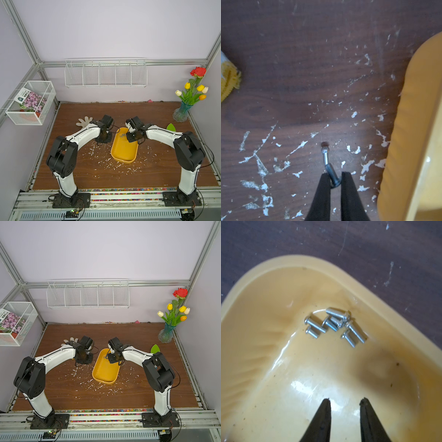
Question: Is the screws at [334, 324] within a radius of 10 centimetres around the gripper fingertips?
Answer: yes

